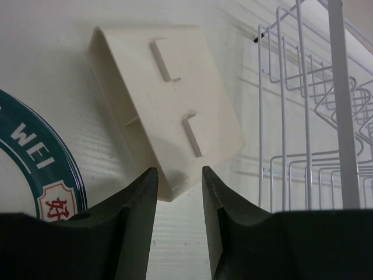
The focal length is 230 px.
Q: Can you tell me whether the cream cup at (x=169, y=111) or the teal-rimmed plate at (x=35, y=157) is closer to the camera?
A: The teal-rimmed plate
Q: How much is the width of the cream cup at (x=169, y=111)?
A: 0.098 metres
